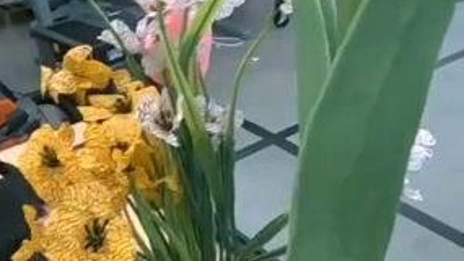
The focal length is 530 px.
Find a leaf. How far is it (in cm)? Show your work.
Pixel: (362, 128)
Edge pixels: (316, 107), (413, 134)
Size in pixels = sqrt((413 - 316)^2 + (134 - 107)^2) = 101 px
Real size: about 1.5 cm
Distance from the camera = focal length * real size / size in pixels = 530 * 1.5 / 101 = 7.9 cm
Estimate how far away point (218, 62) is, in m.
3.365
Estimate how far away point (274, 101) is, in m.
2.897
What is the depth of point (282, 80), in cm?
311.1
